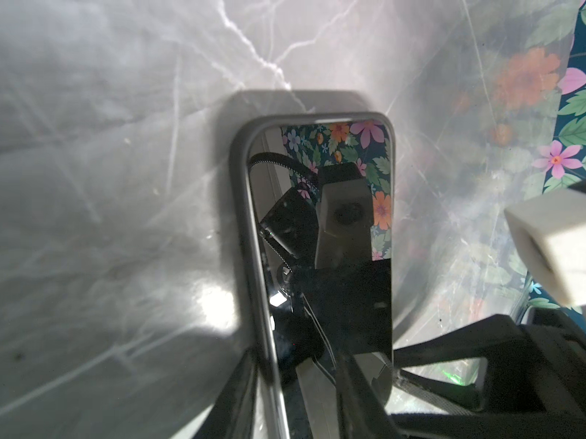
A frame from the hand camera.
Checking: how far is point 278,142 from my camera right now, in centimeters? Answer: 8.1 cm
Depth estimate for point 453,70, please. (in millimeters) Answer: 153 mm
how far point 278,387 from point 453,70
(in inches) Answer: 7.6 in
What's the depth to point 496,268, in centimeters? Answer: 31.6 cm
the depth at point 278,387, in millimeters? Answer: 93 mm
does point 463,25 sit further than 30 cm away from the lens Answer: no
